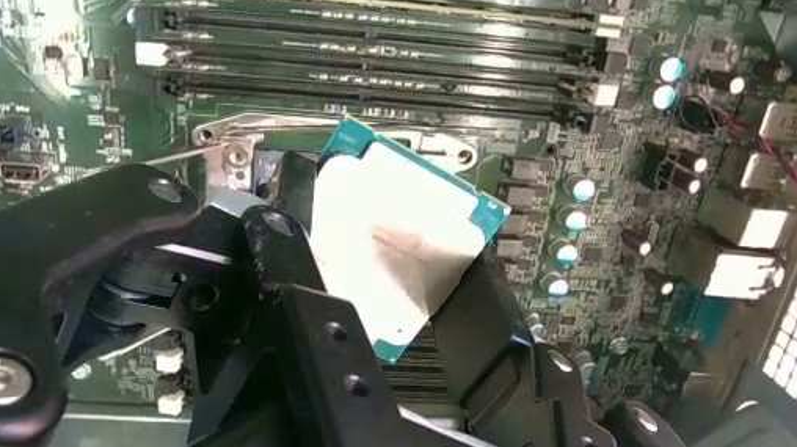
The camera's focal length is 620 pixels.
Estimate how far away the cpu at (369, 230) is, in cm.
15.2
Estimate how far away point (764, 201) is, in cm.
22.1
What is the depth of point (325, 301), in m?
0.093
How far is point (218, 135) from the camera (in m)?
0.222
